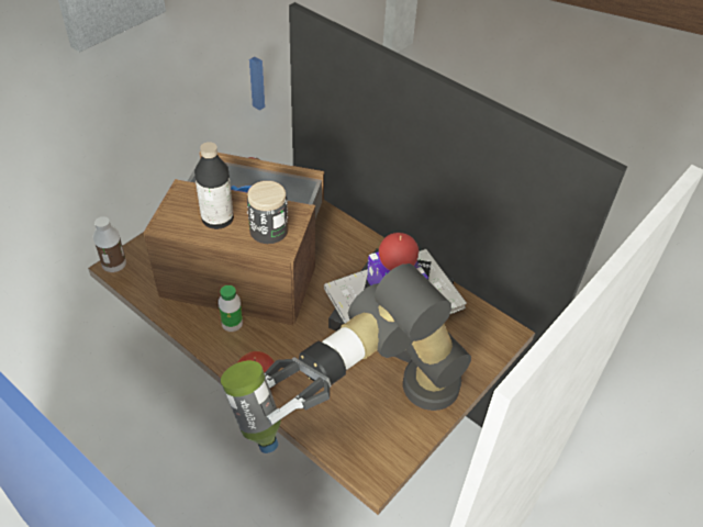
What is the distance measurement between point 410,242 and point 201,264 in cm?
41.6

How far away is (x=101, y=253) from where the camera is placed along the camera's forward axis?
1608mm

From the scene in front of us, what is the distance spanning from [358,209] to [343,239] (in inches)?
11.06

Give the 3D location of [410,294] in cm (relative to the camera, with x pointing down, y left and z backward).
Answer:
(4.9, -9.1, -116.8)

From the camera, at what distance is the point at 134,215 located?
2.743m

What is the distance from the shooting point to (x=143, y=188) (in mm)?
2843

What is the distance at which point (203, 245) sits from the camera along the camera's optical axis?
1.452 meters

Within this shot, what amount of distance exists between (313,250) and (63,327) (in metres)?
1.163

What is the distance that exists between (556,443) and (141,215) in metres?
1.772

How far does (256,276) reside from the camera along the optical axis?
1.480m

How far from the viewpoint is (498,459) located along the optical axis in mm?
1014

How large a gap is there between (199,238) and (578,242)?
0.771 meters

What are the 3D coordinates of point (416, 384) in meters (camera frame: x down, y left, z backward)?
(0.233, -0.126, -1.443)

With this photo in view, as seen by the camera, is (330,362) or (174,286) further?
(174,286)

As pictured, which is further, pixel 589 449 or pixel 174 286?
pixel 589 449

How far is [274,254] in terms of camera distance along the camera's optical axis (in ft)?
4.734

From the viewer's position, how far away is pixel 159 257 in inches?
59.37

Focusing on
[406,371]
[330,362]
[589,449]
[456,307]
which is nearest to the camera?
[330,362]

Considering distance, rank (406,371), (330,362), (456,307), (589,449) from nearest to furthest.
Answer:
(330,362) < (406,371) < (456,307) < (589,449)

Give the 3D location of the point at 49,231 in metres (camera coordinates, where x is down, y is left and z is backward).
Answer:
(-0.115, 1.074, -2.675)

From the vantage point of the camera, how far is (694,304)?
255.8 cm

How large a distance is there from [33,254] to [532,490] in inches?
72.50
